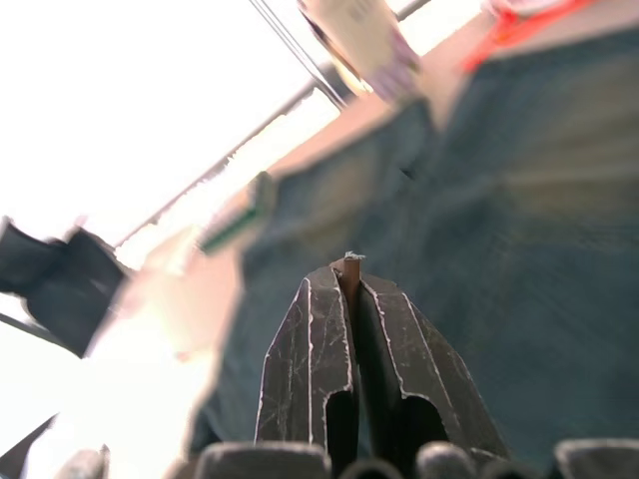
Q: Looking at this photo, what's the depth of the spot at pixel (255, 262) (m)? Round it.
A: Roughly 0.51 m.
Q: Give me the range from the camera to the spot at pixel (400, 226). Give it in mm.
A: Roughly 350 mm.
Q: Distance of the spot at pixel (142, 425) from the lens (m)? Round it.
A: Roughly 0.47 m.
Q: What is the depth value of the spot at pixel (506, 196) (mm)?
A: Roughly 293 mm.
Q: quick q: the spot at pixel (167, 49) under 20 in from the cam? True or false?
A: False.
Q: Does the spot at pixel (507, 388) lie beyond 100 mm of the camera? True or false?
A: True.
